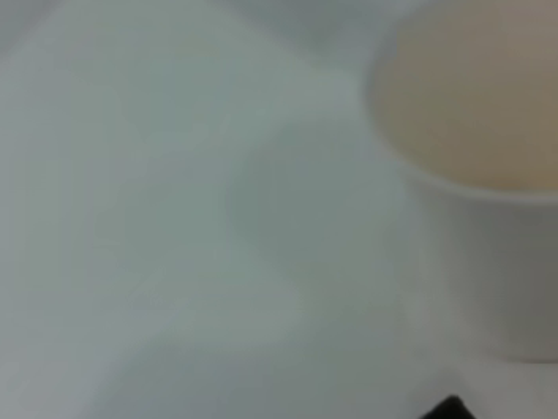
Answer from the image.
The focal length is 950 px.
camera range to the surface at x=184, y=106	35.6 cm
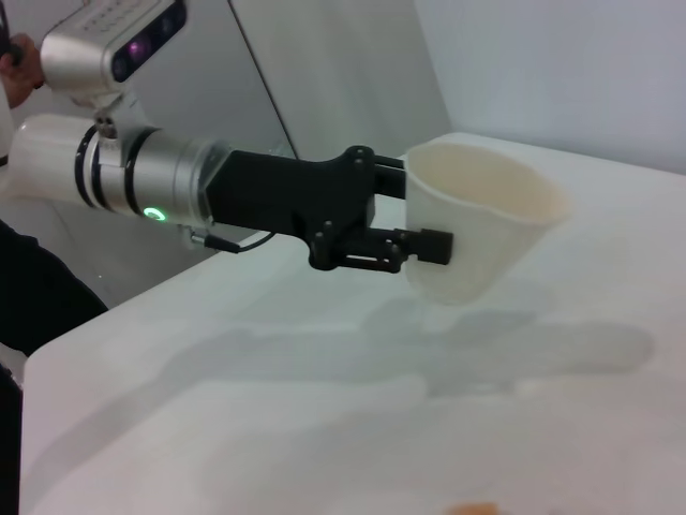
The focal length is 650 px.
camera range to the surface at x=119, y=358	63.8 cm
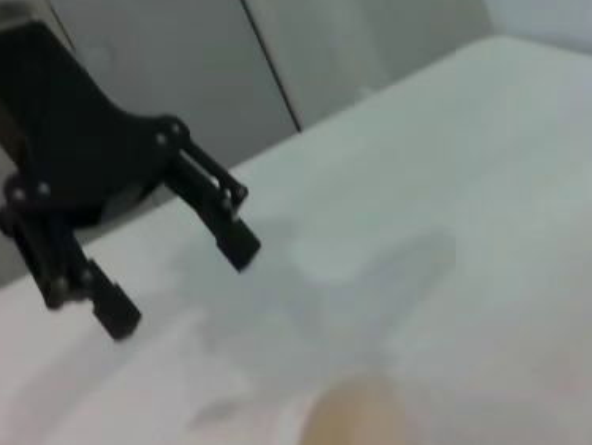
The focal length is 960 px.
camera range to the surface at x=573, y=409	43.2 cm
